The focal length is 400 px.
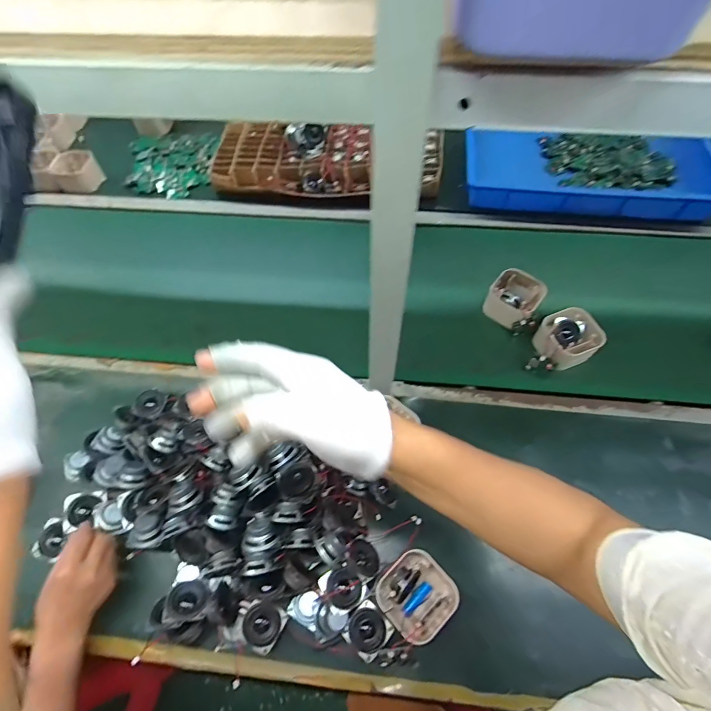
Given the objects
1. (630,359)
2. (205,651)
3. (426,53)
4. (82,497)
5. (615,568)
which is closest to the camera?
(426,53)

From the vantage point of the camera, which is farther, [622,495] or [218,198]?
[218,198]

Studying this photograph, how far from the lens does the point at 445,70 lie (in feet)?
0.918

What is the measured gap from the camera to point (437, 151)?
928mm

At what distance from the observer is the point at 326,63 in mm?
291

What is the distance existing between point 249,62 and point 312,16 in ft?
0.186

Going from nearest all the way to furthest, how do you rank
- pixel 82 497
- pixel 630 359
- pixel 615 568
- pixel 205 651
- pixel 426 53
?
pixel 426 53 → pixel 615 568 → pixel 205 651 → pixel 82 497 → pixel 630 359

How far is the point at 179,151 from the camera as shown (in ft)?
3.359

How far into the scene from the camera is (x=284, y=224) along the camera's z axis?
94.1cm

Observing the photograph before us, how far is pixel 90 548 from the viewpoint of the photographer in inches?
20.70

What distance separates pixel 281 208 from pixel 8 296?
31.56 inches

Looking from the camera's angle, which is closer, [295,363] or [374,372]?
[295,363]

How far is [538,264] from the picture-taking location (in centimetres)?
110.6

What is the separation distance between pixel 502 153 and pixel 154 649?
4.291ft

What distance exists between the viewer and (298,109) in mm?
314

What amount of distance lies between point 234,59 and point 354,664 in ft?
2.215

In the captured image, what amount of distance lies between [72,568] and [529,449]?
0.670 metres

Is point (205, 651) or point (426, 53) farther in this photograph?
point (205, 651)

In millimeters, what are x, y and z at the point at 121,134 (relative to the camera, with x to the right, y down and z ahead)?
(-624, -588, 1067)

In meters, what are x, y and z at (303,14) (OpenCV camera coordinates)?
(-0.039, -0.253, 0.297)

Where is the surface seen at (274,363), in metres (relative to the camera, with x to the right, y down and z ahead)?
(-0.060, 0.006, 0.295)

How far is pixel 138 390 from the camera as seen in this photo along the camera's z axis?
718mm

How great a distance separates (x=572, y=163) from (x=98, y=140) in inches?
47.30
